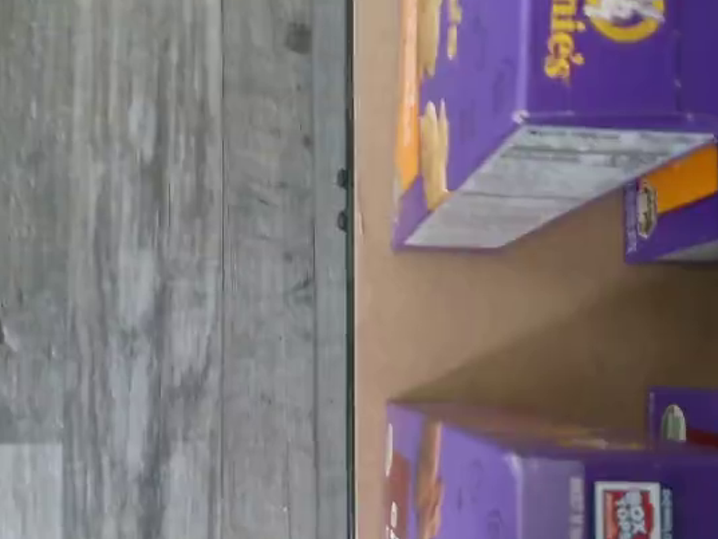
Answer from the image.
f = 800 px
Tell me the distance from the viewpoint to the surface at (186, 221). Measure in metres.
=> It's roughly 0.419 metres from the lens.
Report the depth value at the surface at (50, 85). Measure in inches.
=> The surface at (50, 85) sits about 16.5 inches away.
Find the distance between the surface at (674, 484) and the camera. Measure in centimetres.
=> The camera is 15.0 centimetres from the surface at (674, 484).
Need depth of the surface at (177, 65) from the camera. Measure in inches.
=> Around 16.8 inches.
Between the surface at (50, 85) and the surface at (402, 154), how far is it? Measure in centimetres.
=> approx 20.7 centimetres
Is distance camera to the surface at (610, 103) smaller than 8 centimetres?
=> nope
